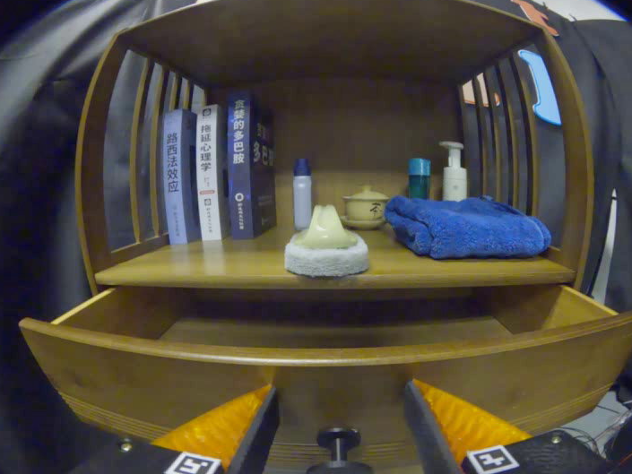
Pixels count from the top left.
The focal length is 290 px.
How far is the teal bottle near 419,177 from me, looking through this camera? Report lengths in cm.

47.3 cm from the camera.

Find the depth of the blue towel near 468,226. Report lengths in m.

I'd estimate 0.271 m.

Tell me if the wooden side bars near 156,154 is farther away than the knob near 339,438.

Yes.

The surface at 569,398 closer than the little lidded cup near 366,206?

Yes.

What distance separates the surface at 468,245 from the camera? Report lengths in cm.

Somewhere near 26.8 cm.

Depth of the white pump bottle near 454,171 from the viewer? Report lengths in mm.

470 mm, roughly.

